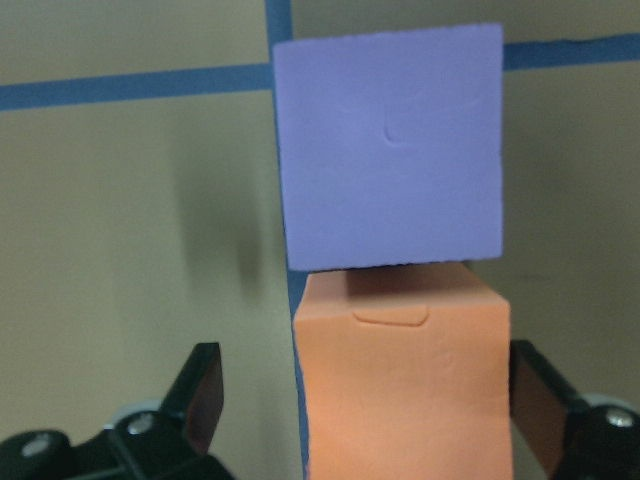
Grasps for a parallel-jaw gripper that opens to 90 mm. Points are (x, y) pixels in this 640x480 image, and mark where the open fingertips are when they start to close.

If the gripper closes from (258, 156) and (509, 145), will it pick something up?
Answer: Yes

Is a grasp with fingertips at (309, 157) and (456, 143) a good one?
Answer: No

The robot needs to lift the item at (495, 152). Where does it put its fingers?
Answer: [[259, 159], [509, 150]]

